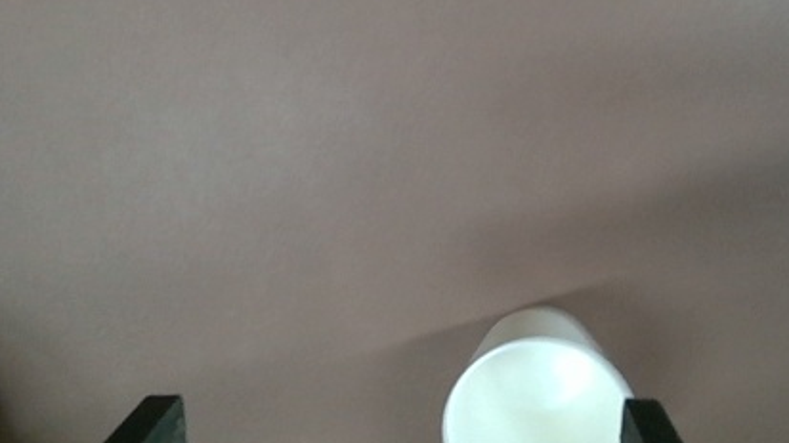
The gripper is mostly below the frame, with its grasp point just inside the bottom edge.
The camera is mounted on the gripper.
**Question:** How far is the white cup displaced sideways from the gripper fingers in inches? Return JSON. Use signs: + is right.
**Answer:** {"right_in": 2.2}

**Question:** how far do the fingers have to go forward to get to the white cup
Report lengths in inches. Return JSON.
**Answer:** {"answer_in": 8.1}

